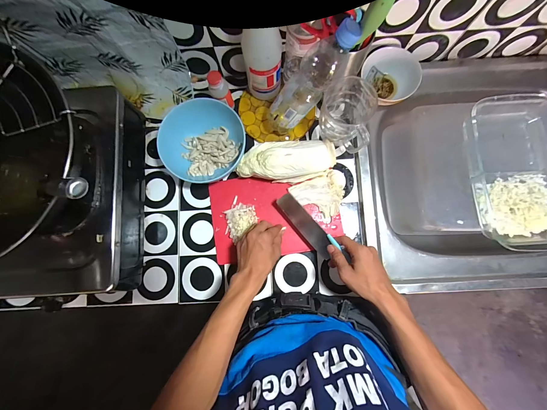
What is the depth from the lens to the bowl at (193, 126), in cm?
49.8
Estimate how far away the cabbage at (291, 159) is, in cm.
48.5
